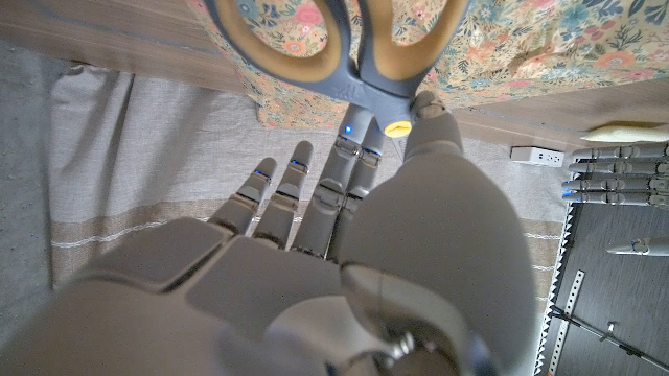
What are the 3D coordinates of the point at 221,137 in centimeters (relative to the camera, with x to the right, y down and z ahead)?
(-31.0, -14.3, 61.2)

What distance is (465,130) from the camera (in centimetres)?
65.1

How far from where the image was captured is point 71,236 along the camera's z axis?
1.853ft

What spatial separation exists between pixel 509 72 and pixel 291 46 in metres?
0.213

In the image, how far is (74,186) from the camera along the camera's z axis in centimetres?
54.4

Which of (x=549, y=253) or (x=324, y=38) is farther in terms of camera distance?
(x=549, y=253)

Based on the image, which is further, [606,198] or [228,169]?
[228,169]

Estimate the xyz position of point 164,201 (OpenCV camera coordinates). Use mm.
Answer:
(-449, 12, 599)

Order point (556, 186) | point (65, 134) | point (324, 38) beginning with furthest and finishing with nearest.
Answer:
1. point (556, 186)
2. point (65, 134)
3. point (324, 38)

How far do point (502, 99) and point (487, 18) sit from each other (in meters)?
0.172

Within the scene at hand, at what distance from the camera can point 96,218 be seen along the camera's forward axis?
576 millimetres

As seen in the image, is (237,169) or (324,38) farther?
(237,169)

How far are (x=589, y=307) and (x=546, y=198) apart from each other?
1196 millimetres

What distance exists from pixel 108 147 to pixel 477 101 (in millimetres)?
782

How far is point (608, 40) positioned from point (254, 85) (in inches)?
15.81

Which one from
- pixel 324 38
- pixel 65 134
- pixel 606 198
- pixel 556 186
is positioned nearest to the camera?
pixel 324 38

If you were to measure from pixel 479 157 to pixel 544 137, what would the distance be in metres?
0.181

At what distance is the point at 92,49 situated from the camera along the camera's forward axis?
0.431m

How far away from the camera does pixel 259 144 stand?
2.090ft

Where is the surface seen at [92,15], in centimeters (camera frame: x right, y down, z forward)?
(-31.9, -21.7, 30.2)

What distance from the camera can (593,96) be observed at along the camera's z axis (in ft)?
1.097

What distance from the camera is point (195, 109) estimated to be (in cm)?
59.9

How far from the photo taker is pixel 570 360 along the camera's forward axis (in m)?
1.553
